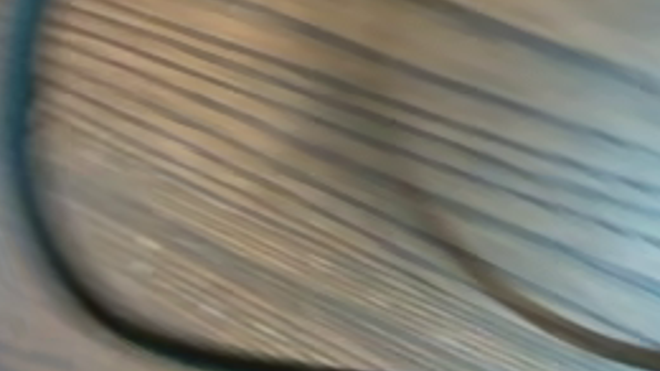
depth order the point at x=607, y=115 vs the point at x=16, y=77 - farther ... The point at x=16, y=77.
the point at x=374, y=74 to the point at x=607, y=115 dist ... 3.5 centimeters.
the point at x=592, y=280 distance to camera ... 11.1 centimeters.
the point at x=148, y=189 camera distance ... 17.5 centimeters.
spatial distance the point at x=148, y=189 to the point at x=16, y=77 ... 3.7 centimeters.
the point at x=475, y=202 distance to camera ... 11.7 centimeters.
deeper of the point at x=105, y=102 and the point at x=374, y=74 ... The point at x=105, y=102.
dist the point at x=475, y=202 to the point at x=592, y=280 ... 2.0 centimeters.
